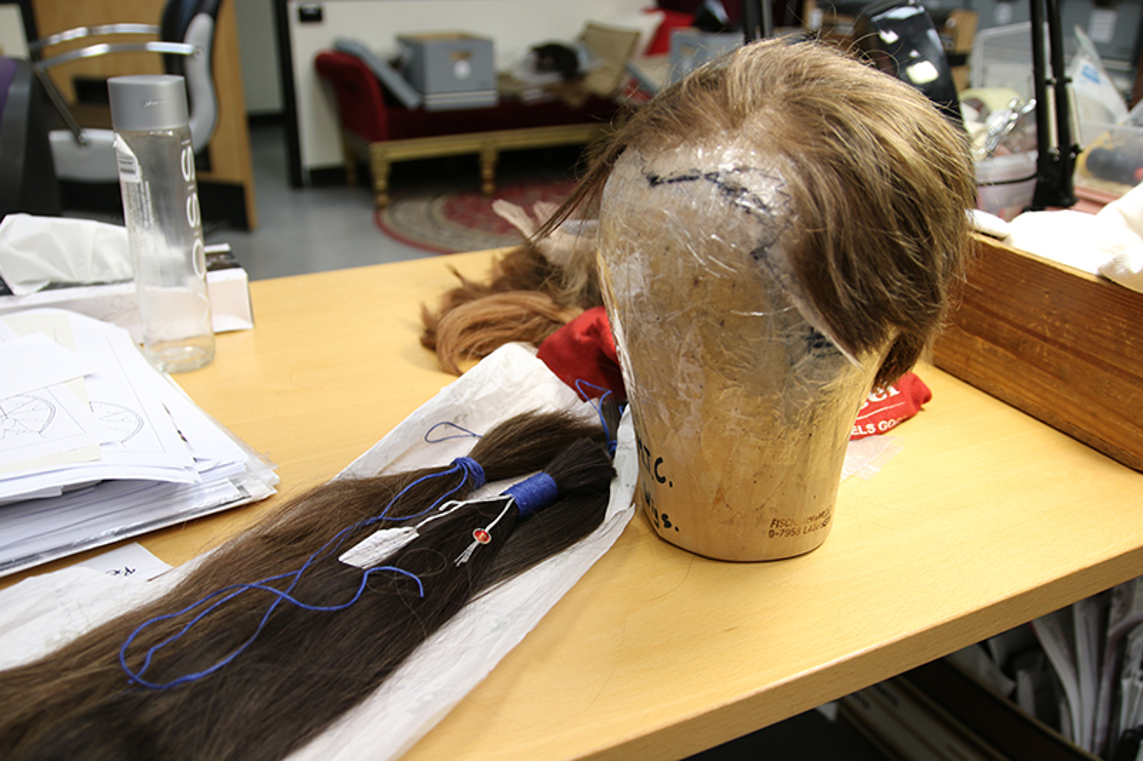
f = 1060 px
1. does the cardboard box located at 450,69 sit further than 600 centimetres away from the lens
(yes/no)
No
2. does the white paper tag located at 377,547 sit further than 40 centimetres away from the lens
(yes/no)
Yes
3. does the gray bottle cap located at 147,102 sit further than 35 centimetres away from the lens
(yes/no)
Yes
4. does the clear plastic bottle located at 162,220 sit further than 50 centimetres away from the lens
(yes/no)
Yes
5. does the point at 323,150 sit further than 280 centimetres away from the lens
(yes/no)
Yes
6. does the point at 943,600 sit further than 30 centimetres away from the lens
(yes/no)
Yes
